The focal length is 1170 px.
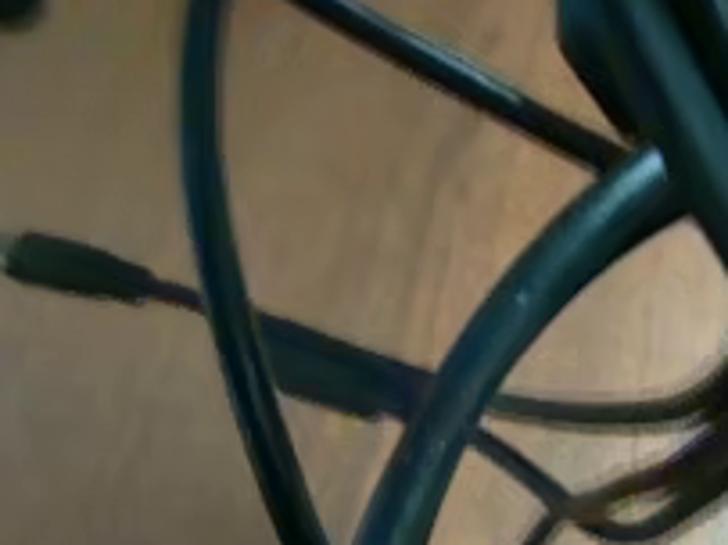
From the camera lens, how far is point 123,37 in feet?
1.731

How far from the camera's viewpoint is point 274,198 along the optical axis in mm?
453

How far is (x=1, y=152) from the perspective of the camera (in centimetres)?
48.9

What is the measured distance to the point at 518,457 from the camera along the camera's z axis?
0.368m

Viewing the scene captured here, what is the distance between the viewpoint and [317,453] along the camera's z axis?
37.9 cm

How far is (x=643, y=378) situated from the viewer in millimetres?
384

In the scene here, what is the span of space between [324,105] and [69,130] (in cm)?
10.8

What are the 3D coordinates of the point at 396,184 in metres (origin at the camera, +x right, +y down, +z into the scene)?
(0.013, -0.034, 0.452)

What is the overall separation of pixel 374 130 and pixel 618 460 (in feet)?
0.573

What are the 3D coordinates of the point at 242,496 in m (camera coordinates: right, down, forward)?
(-0.039, 0.071, 0.373)

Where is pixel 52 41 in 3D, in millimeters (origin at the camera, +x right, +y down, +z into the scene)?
(-142, -106, 531)

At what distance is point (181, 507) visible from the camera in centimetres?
37.3

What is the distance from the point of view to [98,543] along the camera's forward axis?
0.369 metres

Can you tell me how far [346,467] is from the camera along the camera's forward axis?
375mm

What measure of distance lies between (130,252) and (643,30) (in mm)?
387
